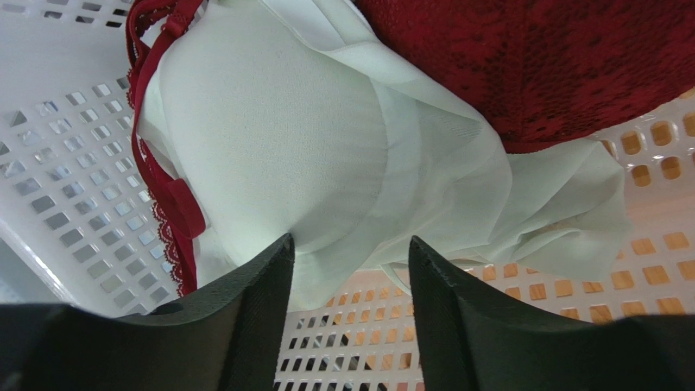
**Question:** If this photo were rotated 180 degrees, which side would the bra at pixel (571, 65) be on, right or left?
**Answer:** left

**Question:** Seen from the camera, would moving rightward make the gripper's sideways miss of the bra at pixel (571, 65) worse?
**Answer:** no

